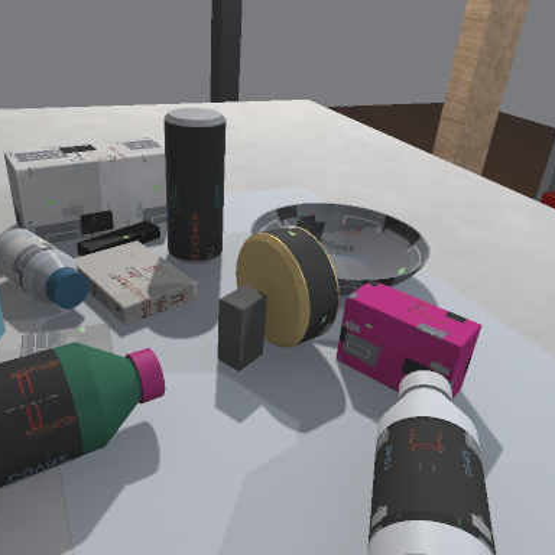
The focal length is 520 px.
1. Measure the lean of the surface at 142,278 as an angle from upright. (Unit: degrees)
90°
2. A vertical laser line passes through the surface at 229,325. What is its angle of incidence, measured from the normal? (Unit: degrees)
90°
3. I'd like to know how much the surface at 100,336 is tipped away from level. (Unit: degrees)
0°
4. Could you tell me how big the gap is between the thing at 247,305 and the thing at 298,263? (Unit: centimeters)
1.0cm
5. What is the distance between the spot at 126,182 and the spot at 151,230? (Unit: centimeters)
5.5cm
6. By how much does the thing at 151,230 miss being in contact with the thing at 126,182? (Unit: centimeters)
1.3cm
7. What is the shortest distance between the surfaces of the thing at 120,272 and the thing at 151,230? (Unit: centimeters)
1.3cm
